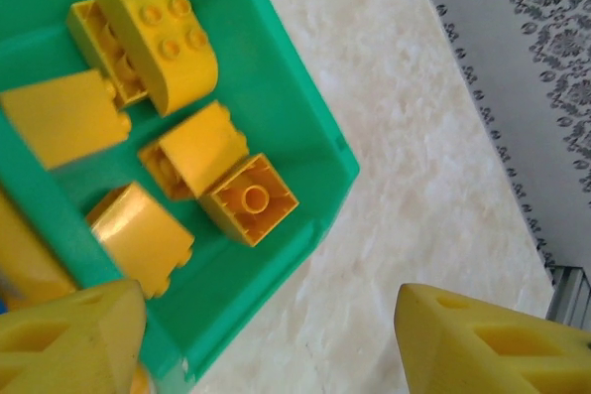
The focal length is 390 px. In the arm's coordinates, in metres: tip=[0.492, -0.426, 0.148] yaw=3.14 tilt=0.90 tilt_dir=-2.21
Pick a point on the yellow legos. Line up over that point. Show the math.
Yellow legos: at (170, 37)
Where the gripper would land: (145, 278)
Offset right in the picture ~ -0.002 m
Offset up in the picture ~ 0.103 m
Picture right, in the arm's axes = (cos(yaw), sin(yaw)) = (cos(3.14), sin(3.14)) = (-1.000, 0.002)
Picture up, in the arm's axes = (-sin(yaw), cos(yaw)) = (-0.002, -1.000)
Move = offset right * picture right + offset up * picture up = -0.002 * (-1.000, 0.002) + 0.103 * (-0.002, -1.000) = (0.002, -0.103) m
Goal = tip + move = (0.492, -0.426) + (0.002, -0.103) = (0.494, -0.529) m
Distance to move = sqrt(0.002**2 + (-0.103)**2) = 0.103 m
Lined up before moving (within 0.02 m)? 0.103 >= 0.02, so no
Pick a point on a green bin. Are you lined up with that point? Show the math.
Green bin: at (272, 87)
Where the gripper would land: (145, 278)
Offset right in the picture ~ 0.041 m
Offset up in the picture ~ 0.084 m
Picture right, in the arm's axes = (cos(yaw), sin(yaw)) = (cos(3.14), sin(3.14)) = (-1.000, 0.002)
Picture up, in the arm's axes = (-sin(yaw), cos(yaw)) = (-0.002, -1.000)
Move = offset right * picture right + offset up * picture up = 0.041 * (-1.000, 0.002) + 0.084 * (-0.002, -1.000) = (-0.041, -0.084) m
Goal = tip + move = (0.492, -0.426) + (-0.041, -0.084) = (0.451, -0.510) m
Distance to move = sqrt((-0.041)**2 + (-0.084)**2) = 0.093 m
Lined up (within 0.02 m)? 0.093 >= 0.02, so no
